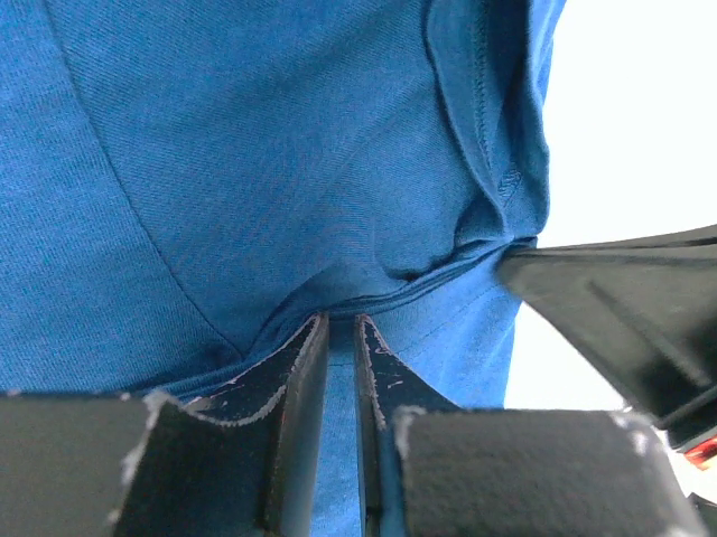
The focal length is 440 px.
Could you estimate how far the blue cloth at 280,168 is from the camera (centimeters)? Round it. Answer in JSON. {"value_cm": 12}
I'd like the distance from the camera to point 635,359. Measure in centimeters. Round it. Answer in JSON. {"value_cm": 16}
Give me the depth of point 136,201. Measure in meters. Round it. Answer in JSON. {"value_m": 0.10}
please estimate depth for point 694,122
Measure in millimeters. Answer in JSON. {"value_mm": 262}
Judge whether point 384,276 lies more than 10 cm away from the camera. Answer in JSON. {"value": true}
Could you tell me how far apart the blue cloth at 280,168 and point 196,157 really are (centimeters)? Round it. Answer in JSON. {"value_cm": 2}
